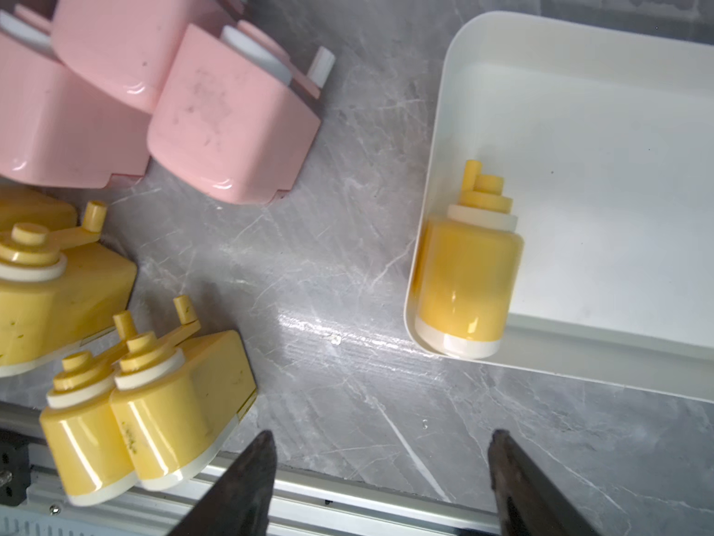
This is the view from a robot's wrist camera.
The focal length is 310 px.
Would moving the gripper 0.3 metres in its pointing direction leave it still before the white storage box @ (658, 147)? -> No
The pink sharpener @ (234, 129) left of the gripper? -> Yes
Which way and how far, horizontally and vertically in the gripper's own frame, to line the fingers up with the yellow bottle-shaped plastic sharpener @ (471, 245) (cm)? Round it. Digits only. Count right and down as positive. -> (+4, -3)
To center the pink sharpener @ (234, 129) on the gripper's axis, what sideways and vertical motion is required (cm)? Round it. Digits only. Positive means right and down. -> (-7, -8)
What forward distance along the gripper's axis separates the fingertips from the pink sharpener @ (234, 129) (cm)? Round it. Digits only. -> 9
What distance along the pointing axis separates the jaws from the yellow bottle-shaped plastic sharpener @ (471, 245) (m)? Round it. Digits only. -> 0.07
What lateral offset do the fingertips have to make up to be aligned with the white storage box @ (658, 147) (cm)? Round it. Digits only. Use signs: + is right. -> +18
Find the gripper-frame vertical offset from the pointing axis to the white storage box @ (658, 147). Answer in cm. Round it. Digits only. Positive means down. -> -6
